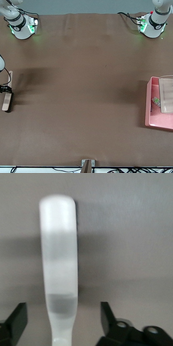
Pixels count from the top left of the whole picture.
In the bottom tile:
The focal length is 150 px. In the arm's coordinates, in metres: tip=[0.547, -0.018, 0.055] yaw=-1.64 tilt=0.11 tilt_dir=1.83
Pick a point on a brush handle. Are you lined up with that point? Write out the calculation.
Brush handle: at (59, 255)
Spot straight below the gripper: (65, 302)
Error right in the picture ~ -0.006 m
Error up in the picture ~ 0.054 m
Picture right, in the arm's axes = (cos(yaw), sin(yaw)) = (cos(-1.64), sin(-1.64)) = (-0.069, -0.998)
Picture up, in the arm's axes = (-sin(yaw), cos(yaw)) = (0.998, -0.069)
Move = error right * picture right + error up * picture up = -0.006 * (-0.069, -0.998) + 0.054 * (0.998, -0.069) = (0.054, 0.002) m
Goal = tip + move = (0.547, -0.018) + (0.054, 0.002) = (0.601, -0.016) m
Distance to move = sqrt(0.054**2 + 0.002**2) = 0.054 m
Lined up (within 0.02 m)? 0.054 >= 0.02, so no
